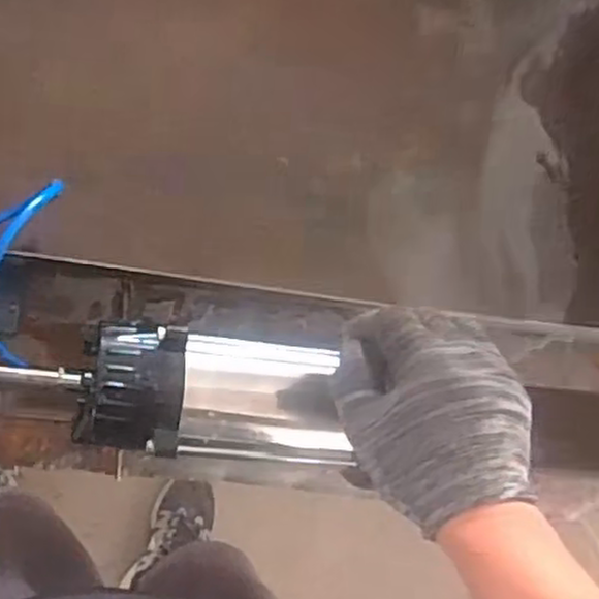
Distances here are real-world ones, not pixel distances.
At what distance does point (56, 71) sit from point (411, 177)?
1.299 feet

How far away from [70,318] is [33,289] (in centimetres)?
3.6

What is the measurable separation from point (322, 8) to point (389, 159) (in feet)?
0.564

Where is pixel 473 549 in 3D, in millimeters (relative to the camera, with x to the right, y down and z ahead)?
(88, 133, 423)

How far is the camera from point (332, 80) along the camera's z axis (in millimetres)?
854

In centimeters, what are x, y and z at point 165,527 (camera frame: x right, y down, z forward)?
(-23.1, 39.1, 126.8)

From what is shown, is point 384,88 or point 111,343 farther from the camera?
point 384,88

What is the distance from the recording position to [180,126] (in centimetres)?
83.6

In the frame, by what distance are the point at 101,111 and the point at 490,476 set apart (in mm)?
578

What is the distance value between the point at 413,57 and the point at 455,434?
533 millimetres

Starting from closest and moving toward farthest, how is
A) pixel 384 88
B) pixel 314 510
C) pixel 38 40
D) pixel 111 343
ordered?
pixel 111 343 < pixel 38 40 < pixel 384 88 < pixel 314 510

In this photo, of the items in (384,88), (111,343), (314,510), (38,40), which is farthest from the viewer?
(314,510)

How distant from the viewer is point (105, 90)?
0.816 m

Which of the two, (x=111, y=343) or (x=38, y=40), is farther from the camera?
(x=38, y=40)

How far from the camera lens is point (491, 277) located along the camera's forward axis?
86.4cm

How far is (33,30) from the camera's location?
771 mm

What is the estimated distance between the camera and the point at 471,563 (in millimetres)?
423

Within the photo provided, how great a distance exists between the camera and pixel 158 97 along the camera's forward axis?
2.731 feet

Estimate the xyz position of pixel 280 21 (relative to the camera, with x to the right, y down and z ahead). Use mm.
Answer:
(-27, -290, 829)

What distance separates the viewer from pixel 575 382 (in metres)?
0.727

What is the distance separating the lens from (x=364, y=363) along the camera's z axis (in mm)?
478

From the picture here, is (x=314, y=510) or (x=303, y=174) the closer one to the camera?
(x=303, y=174)

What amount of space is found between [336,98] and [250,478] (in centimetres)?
44.1
